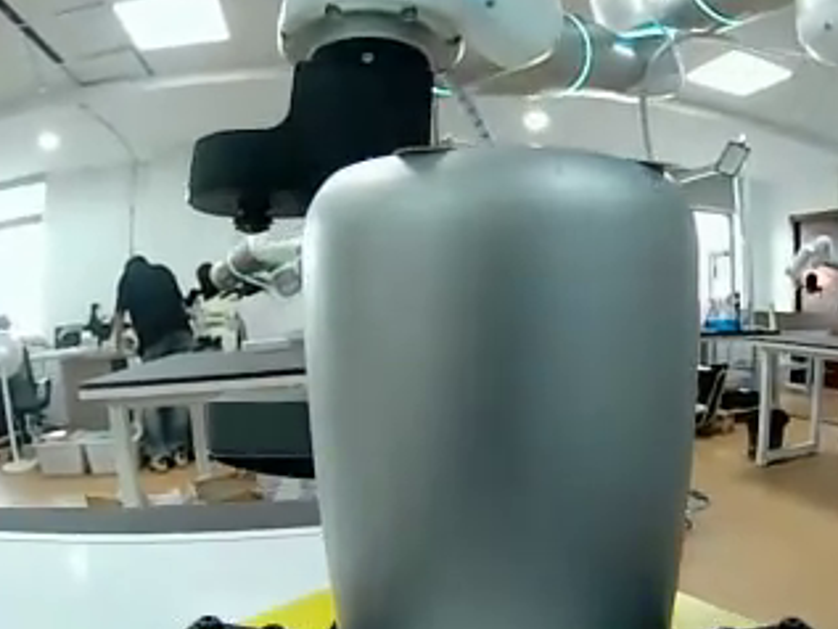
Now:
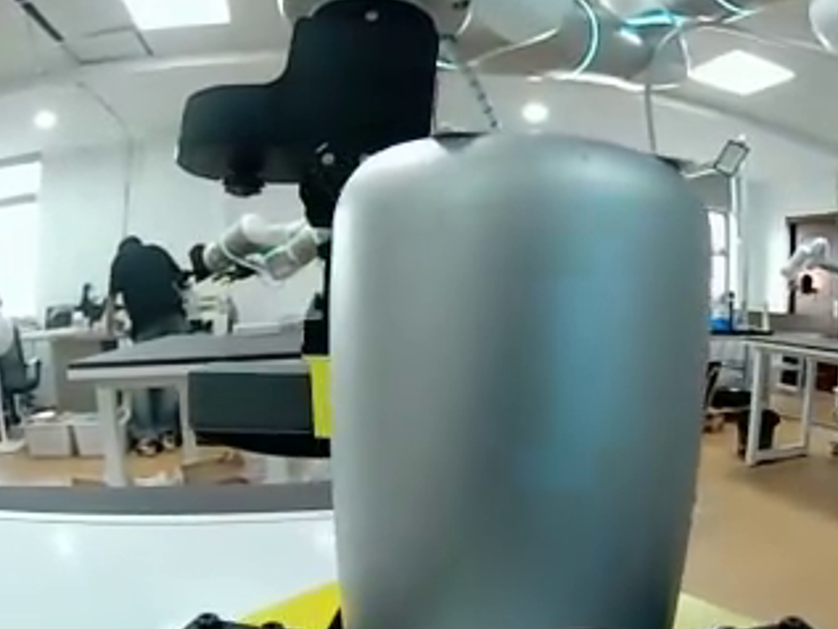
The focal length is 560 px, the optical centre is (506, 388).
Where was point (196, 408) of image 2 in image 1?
[208, 427]
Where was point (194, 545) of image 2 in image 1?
[214, 562]
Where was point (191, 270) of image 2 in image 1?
[199, 289]
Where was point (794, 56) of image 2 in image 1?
[788, 59]
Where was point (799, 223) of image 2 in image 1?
[803, 221]
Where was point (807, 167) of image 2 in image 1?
[809, 165]
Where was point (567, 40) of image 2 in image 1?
[560, 61]
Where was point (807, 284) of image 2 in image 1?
[812, 282]
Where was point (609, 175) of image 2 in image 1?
moved
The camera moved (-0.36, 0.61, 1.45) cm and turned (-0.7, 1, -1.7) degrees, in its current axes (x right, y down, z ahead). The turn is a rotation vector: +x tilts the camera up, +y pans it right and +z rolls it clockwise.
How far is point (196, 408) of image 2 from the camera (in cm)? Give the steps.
Same point in image 1: (208, 427)
Lens distortion: too large to triangulate
Depth by eye ≈ 20.8 cm
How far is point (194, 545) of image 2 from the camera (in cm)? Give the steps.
Same point in image 1: (214, 562)
Lens distortion: too large to triangulate
Depth by eye ≈ 34.5 cm
